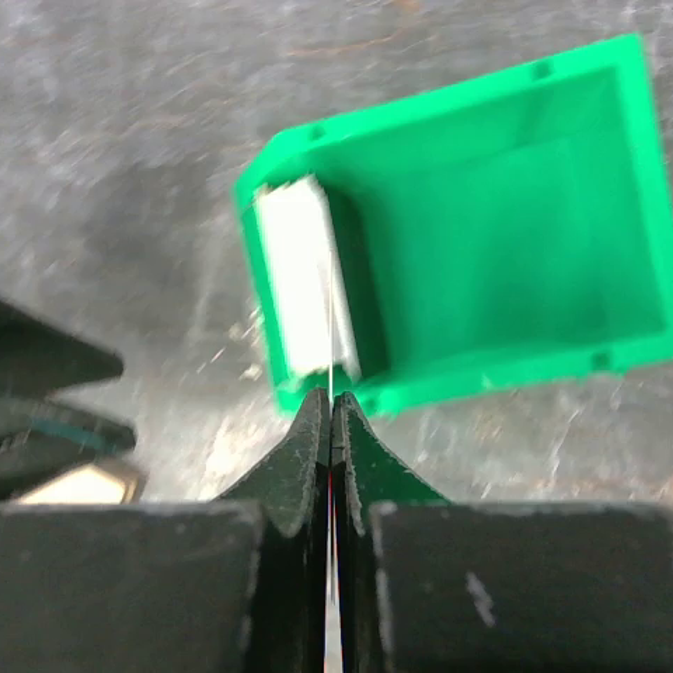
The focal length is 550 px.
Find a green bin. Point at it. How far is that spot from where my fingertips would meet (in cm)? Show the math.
Where the fingertips would meet: pixel (330, 403), depth ≈ 14.9 cm
Green bin: pixel (506, 237), depth ≈ 28.4 cm
Ahead = object depth - fingertip depth = 28.4 - 14.9 = 13.5 cm
Right of the fingertips ≈ 8.9 cm
Down from the fingertips ≈ -7.0 cm
Total distance = √(ahead² + right² + down²) = √(13.5² + 8.9² + (-7.0)²) = 17.6 cm
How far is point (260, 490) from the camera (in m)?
0.084
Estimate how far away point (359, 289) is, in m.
0.273
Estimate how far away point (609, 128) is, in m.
0.222
